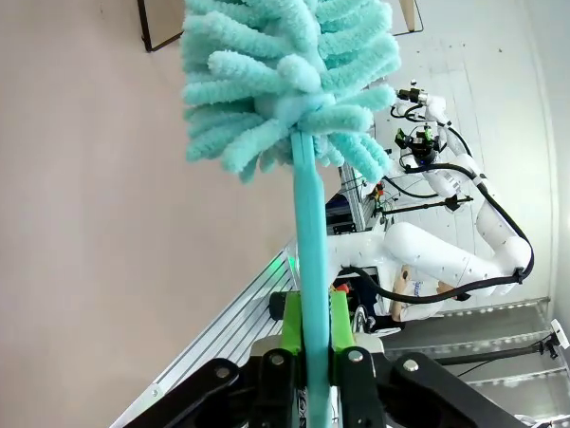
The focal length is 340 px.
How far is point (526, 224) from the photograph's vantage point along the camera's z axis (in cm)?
317.3

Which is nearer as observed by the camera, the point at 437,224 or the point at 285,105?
the point at 285,105

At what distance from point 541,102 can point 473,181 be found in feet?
9.229

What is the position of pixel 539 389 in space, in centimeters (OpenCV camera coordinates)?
(242.4, 166.0, 232.5)

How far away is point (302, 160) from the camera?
0.107 m

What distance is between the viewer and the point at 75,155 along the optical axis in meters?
0.297

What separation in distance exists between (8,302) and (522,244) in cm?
108.2

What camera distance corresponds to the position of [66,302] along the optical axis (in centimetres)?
26.7

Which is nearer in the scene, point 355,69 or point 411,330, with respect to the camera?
point 355,69

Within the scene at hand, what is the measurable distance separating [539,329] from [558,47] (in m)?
3.051

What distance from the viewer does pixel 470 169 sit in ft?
3.523

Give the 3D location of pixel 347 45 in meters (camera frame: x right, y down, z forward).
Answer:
(0.020, -0.055, 0.102)

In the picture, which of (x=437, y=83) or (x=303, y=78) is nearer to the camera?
(x=303, y=78)

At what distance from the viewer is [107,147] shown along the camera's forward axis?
1.102 ft

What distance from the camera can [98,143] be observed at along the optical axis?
0.325m

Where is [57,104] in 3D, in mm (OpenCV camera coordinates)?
(-225, -109, 277)

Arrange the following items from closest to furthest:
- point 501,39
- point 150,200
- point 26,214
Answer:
point 26,214 < point 150,200 < point 501,39

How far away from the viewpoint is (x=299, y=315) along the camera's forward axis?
126mm

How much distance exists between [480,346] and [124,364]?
392.4 cm

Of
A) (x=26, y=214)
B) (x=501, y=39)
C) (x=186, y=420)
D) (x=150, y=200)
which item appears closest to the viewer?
(x=186, y=420)

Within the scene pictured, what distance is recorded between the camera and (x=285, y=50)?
99 mm

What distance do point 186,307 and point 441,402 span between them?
38.5 centimetres

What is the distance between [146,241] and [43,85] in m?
0.209
